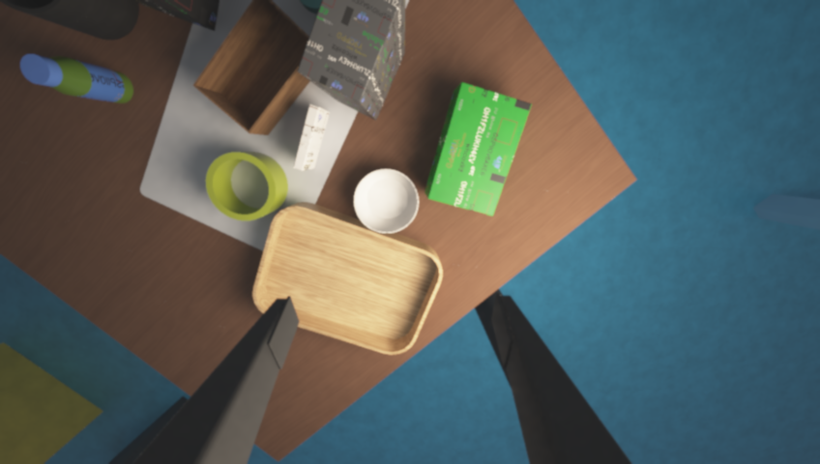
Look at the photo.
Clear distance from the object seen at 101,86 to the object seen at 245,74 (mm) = 119
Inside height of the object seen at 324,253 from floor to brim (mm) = 35
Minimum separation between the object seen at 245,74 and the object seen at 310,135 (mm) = 34
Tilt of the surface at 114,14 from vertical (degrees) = 1
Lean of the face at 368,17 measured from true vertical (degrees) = 90
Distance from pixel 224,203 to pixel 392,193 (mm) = 238
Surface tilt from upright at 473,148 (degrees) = 90
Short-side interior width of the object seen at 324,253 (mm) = 178
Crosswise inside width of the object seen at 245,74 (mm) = 79
